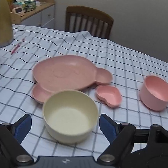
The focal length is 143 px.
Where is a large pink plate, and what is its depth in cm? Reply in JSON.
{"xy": [65, 73], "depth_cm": 45.1}
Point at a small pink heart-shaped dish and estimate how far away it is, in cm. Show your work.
Location: (109, 95)
Opposite edges: (97, 86), (121, 102)
Apparent size = sqrt((121 - 97)^2 + (102 - 86)^2) = 29 px
Actual size: about 7.9 cm
Depth = focal length * actual size / apparent size = 143 * 7.9 / 29 = 39.0 cm
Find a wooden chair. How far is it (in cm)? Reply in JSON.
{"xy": [88, 20], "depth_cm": 120.3}
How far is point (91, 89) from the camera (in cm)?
41.1
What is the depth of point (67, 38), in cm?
61.4
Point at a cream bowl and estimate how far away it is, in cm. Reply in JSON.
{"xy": [70, 117], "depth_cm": 33.3}
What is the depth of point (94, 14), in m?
1.114
